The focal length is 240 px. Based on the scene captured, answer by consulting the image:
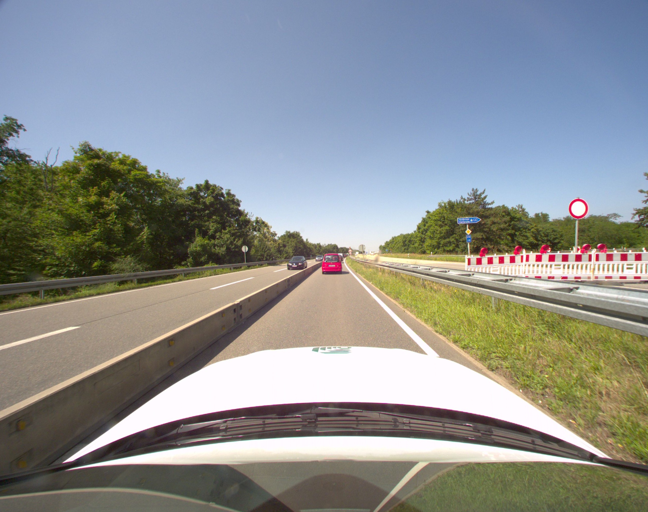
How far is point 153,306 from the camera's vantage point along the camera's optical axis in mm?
7618

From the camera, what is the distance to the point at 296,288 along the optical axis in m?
11.4

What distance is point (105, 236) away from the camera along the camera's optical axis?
51.1 feet

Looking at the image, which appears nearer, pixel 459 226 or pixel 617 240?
pixel 459 226

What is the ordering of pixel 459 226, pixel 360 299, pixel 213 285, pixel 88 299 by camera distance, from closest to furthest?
pixel 360 299 → pixel 88 299 → pixel 213 285 → pixel 459 226

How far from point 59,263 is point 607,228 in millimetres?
117684

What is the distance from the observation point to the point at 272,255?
47.2 metres

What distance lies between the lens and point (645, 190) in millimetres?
28221

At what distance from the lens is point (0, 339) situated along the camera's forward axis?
467 centimetres

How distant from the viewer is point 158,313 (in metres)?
6.74

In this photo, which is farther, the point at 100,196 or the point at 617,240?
the point at 617,240

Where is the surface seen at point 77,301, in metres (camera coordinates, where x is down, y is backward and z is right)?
(1.66, -8.61, -8.93)

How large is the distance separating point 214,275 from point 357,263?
16.7m

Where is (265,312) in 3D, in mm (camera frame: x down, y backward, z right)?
(1570, -6658, -1725)

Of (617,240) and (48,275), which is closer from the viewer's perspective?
(48,275)

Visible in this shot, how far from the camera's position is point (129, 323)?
5.75m

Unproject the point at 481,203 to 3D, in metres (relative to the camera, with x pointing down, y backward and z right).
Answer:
(-8.34, -40.28, 25.35)

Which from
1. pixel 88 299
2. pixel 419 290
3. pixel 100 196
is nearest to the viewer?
pixel 419 290

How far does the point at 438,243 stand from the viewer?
4642 cm

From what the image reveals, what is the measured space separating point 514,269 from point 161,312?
18155 mm

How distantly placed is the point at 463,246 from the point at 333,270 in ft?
110

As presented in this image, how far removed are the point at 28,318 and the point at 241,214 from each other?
1281 inches

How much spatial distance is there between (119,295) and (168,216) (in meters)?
29.4
